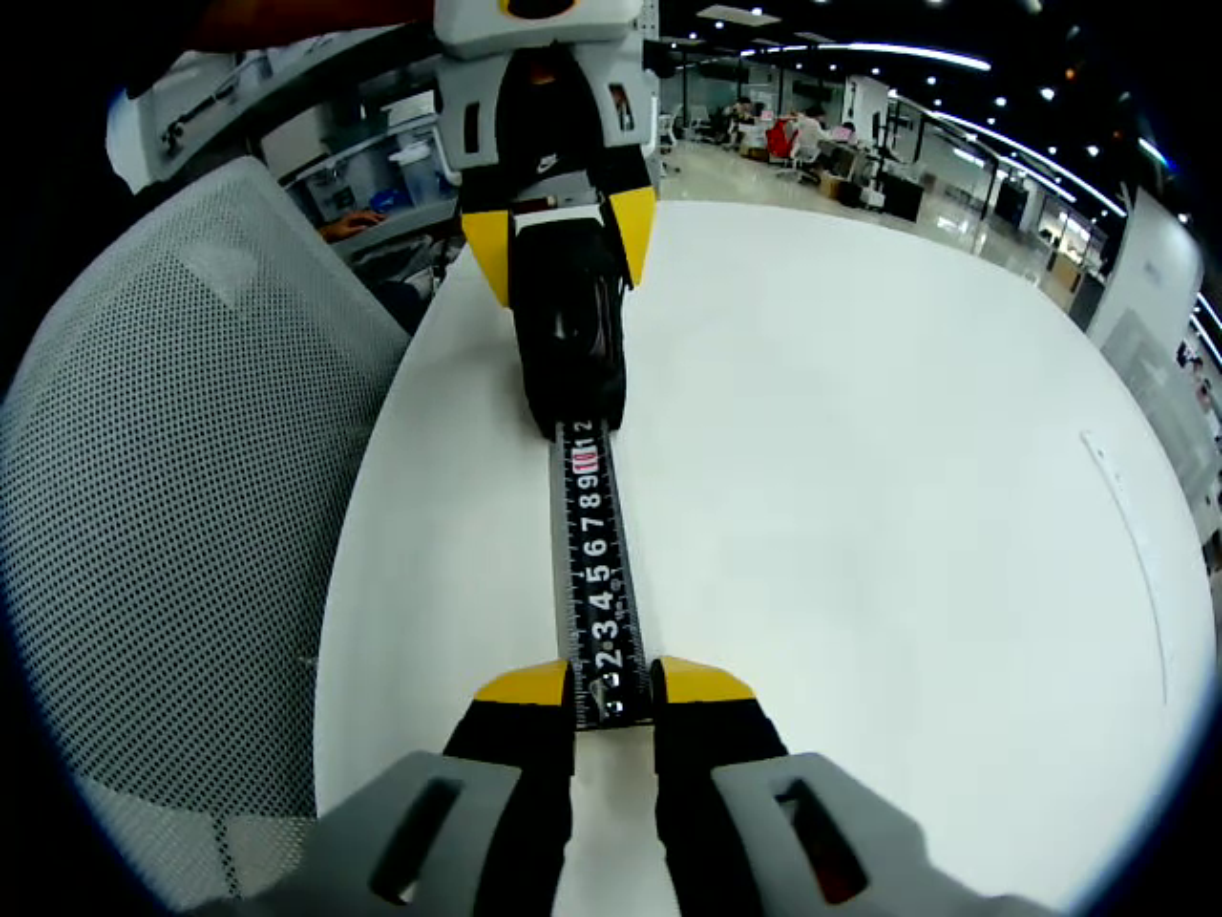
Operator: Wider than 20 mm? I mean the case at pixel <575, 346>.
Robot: Yes.
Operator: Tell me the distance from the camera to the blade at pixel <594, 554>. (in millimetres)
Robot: Approx. 138 mm.
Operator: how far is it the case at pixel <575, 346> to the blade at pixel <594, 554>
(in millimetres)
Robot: Approx. 80 mm.
